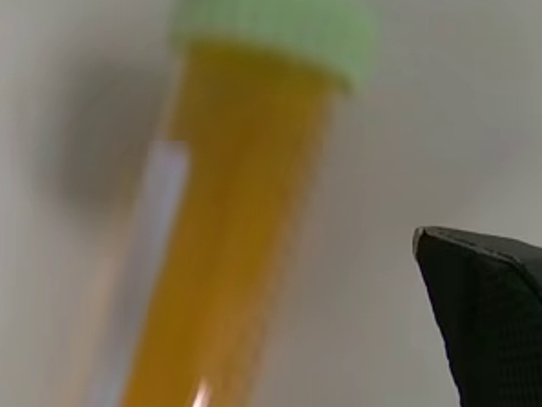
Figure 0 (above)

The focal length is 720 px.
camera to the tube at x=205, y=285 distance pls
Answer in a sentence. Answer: It's roughly 11.5 cm from the lens.
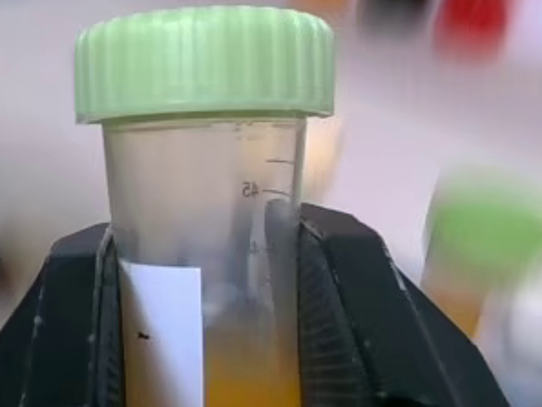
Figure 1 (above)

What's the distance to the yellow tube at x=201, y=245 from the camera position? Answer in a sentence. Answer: It's about 8.5 cm away.
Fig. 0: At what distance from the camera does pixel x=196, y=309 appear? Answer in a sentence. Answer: It's about 11.5 cm away.
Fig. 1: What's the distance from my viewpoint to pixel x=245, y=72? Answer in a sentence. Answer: The camera is 8.0 cm from pixel x=245, y=72.
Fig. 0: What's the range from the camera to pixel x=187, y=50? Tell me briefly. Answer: 12.2 cm.
